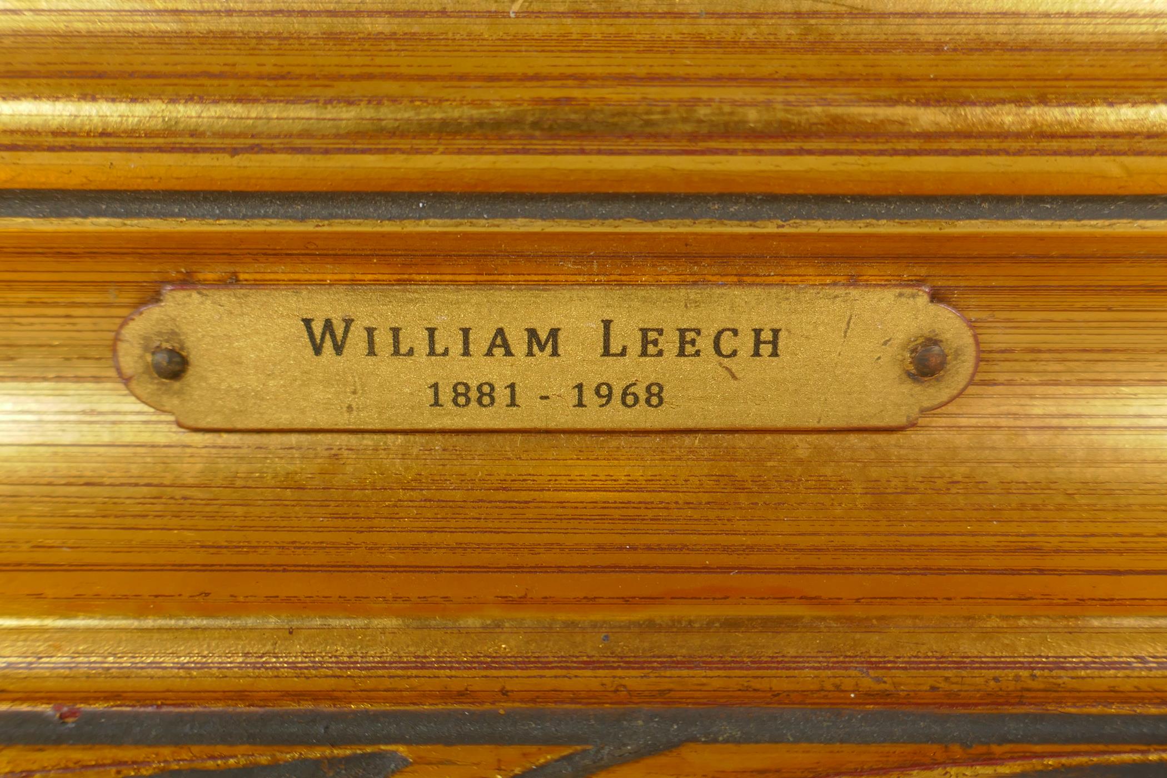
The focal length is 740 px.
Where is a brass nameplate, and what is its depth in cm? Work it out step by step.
Position in the image: (549, 355)
Edge pixels: (117, 355), (975, 355)
Span in the image = 975 - 117 = 858 px
True span ~ 7.6 cm
Distance = focal length * true span / span in the image = 740 * 7.6 / 858 = 6.6 cm
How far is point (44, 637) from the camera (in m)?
0.068
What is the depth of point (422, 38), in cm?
6.1
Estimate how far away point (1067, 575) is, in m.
0.069
